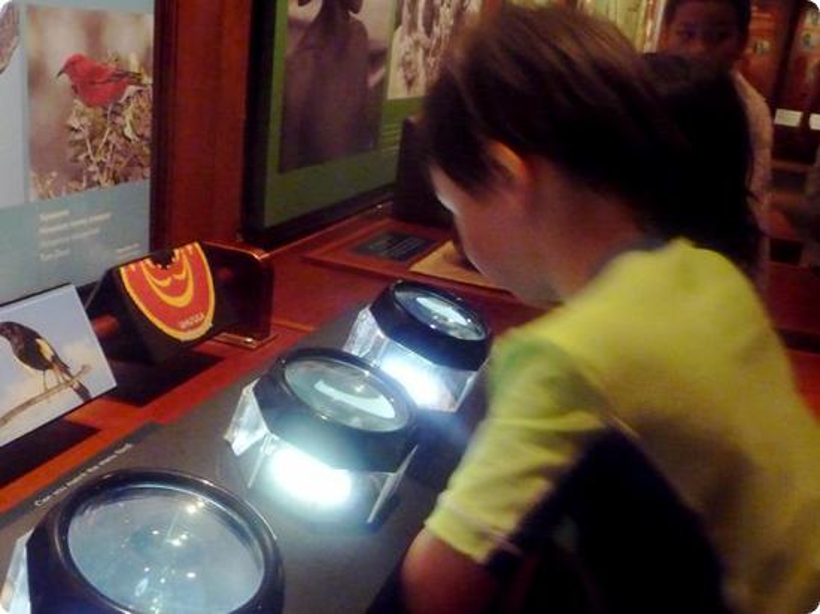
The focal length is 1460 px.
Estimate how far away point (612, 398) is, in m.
0.904
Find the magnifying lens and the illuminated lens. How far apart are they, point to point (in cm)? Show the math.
Magnifying lens: pixel (424, 342), depth ≈ 119.8 cm
Illuminated lens: pixel (440, 315), depth ≈ 126.5 cm
Gap across the image ≈ 2.6 cm
Depth gap = 126.5 − 119.8 = 6.7 cm
Distance = √(gap across the image² + depth gap²) = √(2.6² + 6.7²) = 7.2 cm
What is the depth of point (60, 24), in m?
1.149
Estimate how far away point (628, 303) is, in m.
0.943
